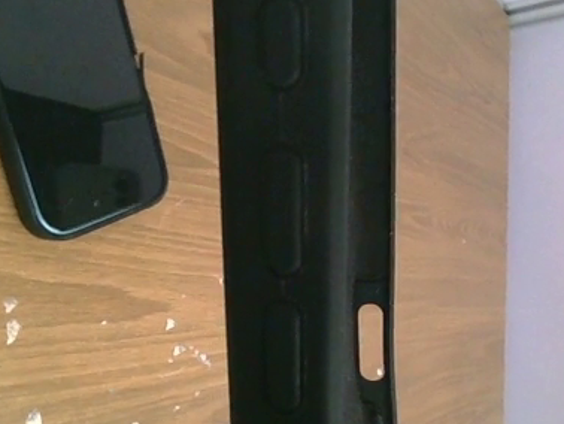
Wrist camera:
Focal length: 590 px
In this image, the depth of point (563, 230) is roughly 77.8 centimeters.
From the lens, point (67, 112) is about 24.4 centimeters away.
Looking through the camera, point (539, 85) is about 81.9 centimeters away.
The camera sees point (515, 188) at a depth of 81.6 centimeters.
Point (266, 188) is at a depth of 5.5 centimeters.
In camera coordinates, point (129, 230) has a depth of 27.9 centimeters.
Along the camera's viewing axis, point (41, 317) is 24.1 centimeters out.
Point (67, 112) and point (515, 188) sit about 70.6 centimeters from each other.
